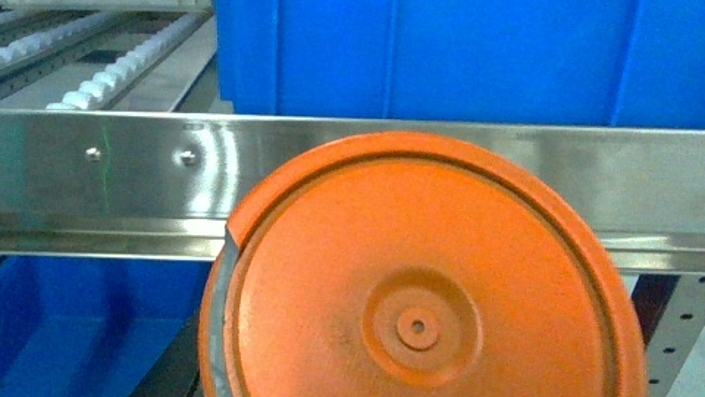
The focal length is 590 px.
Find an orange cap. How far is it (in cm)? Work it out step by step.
Location: (422, 343)
Edge pixels: (201, 324), (636, 324)
Size in pixels = 636 - 201 = 435 px
Real size ≈ 4.7 cm
Distance = focal length × real size / size in pixels = 590 × 4.7 / 435 = 6.4 cm
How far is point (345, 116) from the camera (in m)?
0.345
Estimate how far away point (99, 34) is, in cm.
88.3
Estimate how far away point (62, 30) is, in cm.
79.2
